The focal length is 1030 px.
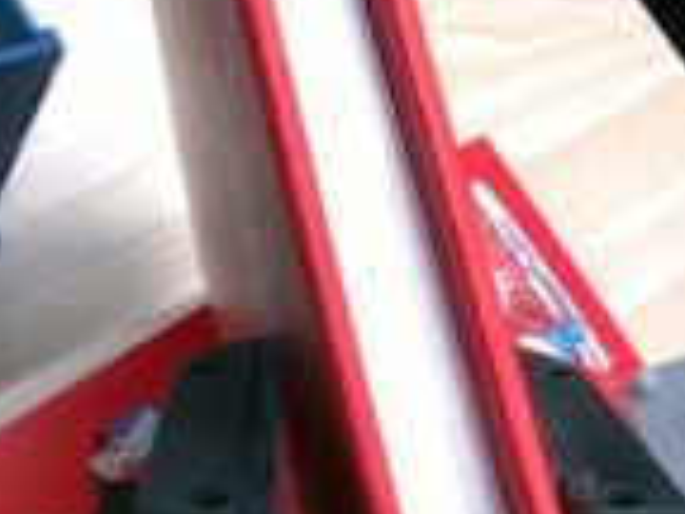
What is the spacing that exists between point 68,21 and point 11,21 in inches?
4.76

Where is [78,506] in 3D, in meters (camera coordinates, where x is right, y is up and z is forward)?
(-0.071, -0.067, 0.269)

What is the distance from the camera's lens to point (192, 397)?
102mm

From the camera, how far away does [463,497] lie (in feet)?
0.255

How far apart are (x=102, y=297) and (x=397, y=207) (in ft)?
0.859

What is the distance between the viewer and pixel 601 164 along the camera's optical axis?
19.04 inches

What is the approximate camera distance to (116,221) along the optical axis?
0.349 meters

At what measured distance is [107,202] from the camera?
0.350 m

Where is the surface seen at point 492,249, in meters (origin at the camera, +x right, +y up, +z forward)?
(0.054, 0.002, 0.385)

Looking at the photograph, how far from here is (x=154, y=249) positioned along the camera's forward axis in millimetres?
350

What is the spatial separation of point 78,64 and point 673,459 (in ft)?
0.821

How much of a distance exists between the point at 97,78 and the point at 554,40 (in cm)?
23.4

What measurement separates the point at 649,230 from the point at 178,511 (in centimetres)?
42.9

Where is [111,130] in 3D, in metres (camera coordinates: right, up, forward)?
(-0.081, 0.044, 0.364)

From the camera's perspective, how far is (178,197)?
1.193 ft

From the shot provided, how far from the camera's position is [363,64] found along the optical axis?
0.288 feet

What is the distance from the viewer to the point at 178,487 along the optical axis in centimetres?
8.2
